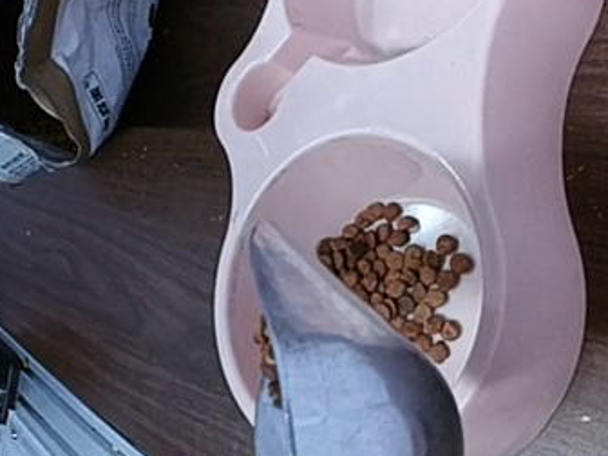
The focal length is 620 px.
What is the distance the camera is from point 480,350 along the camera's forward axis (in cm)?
18.6

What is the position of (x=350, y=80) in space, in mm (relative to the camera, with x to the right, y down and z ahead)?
(19, -59, 241)

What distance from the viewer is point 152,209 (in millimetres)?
409

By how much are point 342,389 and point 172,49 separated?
38.3 cm

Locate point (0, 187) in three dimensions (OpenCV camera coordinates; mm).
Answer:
(-340, -48, 633)

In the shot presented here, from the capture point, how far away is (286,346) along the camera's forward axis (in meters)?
0.104

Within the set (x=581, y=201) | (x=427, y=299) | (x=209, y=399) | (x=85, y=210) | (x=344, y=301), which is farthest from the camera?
(x=85, y=210)

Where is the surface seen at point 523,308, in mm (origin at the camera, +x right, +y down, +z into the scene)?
(71, 26, 189)

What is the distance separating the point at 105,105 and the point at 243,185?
0.446 feet

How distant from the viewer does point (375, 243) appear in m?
0.273

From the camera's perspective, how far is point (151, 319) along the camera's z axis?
0.389 metres

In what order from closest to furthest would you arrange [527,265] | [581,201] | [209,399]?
1. [527,265]
2. [581,201]
3. [209,399]

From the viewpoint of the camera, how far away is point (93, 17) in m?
0.342

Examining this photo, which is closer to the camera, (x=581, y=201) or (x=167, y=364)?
(x=581, y=201)

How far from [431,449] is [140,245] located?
0.342m

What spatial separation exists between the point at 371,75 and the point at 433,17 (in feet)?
0.202

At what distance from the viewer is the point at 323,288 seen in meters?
0.119

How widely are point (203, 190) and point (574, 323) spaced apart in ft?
0.785

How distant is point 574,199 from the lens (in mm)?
222

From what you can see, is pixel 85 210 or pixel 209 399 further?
pixel 85 210

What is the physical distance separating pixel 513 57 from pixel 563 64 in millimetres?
32

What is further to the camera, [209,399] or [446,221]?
[209,399]

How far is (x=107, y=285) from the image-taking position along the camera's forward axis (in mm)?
434
